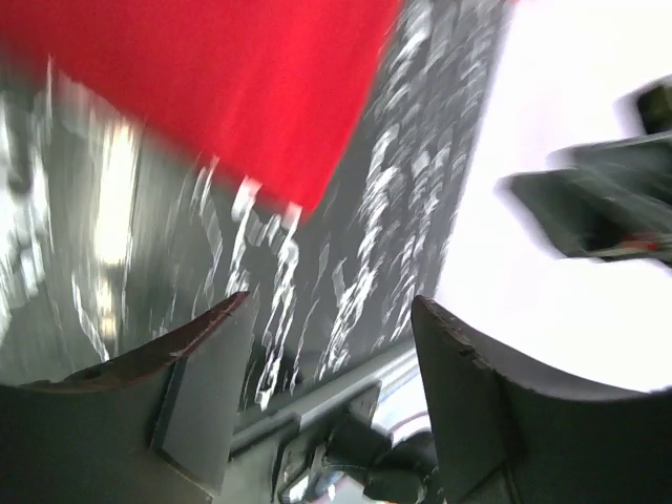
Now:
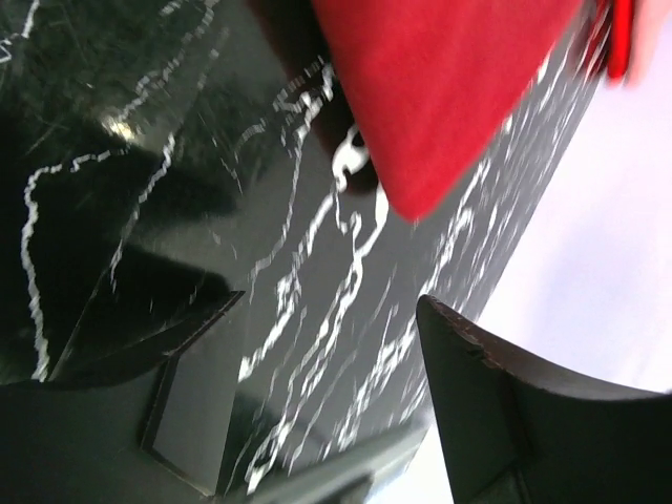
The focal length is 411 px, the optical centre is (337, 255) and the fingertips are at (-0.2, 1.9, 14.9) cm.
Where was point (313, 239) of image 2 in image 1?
[244, 241]
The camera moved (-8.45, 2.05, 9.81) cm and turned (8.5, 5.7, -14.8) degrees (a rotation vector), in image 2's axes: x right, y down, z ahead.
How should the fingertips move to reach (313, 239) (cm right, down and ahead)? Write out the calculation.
Same point in image 1: (244, 241)
Lens distortion: small
Corrected for the turn = (244, 241) rotated by (-8.5, -5.7, 14.8) degrees = (199, 273)
Parallax in x = 199 − 313 = -114 px
Pixels from centre = 199 − 337 = -138 px
Depth = (focal length × move right − pixels from centre × move ahead) / parallax = (411 × (-8.45) − (-138) × 9.81) / (-114) = (-3472.95 − (-1353.78)) / (-114) = -2119.17 / (-114) = 18.6 cm
Right of the camera = (x − centre x) × depth / focal length = (313 − 337) × 18.6 / 411 = -1.1 cm
Down from the camera = (y − centre y) × depth / focal length = (239 − 255) × 18.6 / 411 = -0.7 cm
From the fingertips = (right, down, depth) − fingertips = (-1.1, -0.7, 18.6) − (-0.2, 1.9, 14.9) = (-0.9, -2.6, 3.7) cm
Is that point where the fingertips would close? no
